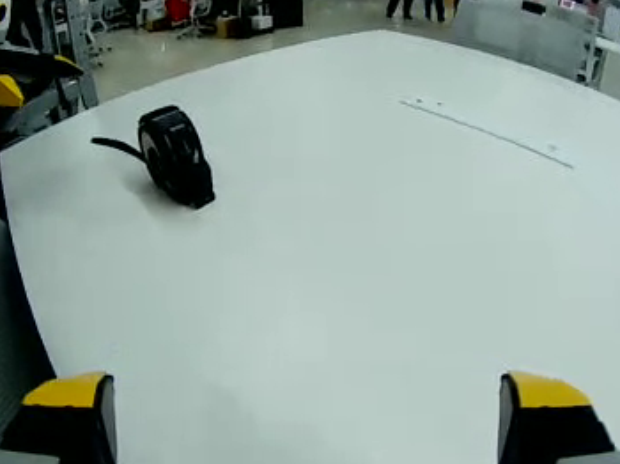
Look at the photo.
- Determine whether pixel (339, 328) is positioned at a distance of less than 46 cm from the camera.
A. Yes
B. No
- A.
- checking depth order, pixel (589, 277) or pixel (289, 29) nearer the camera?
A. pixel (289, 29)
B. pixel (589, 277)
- B.
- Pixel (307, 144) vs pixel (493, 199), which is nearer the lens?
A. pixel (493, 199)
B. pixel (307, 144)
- A.
